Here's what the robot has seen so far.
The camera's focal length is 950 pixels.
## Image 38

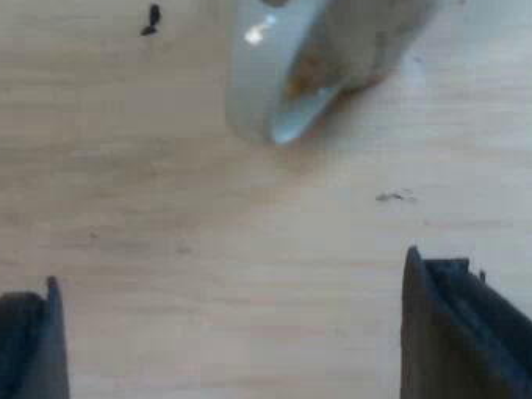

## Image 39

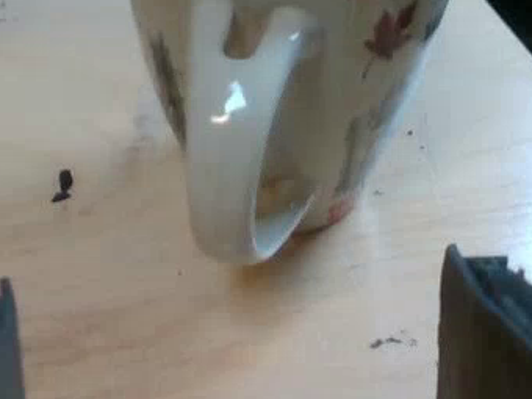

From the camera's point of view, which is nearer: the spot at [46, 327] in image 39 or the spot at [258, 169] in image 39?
The closer one is the spot at [258, 169] in image 39.

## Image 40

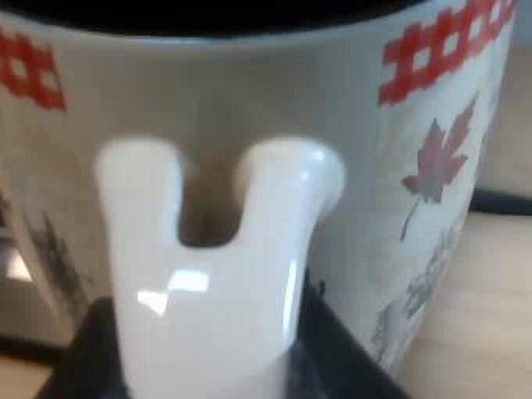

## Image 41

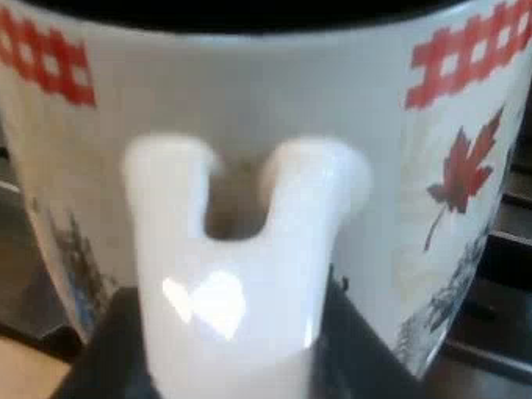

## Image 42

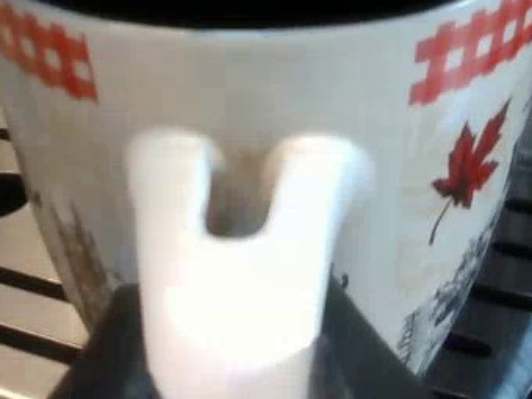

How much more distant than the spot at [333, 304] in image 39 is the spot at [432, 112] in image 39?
2.1in more distance.

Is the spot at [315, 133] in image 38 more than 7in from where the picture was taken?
yes

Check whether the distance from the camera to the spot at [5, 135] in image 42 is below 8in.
no

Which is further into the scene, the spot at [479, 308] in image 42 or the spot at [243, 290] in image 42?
The spot at [479, 308] in image 42, it's more distant.

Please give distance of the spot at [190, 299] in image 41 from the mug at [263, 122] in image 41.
I get 1.0in.

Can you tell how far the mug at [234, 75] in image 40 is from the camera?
Estimated at 4.1in.

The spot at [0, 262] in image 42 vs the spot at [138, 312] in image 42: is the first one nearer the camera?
no

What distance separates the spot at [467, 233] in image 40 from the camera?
Maybe 15.9in.

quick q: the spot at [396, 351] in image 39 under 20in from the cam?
yes

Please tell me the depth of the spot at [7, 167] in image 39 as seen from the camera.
Approximately 11.2in.

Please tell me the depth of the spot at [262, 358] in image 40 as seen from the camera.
That's 3.6in.

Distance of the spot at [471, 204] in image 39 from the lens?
10.8in from the camera.

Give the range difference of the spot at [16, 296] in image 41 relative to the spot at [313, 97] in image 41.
It's 7.7in farther away.

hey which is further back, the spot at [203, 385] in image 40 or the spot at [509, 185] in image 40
I think the spot at [509, 185] in image 40.

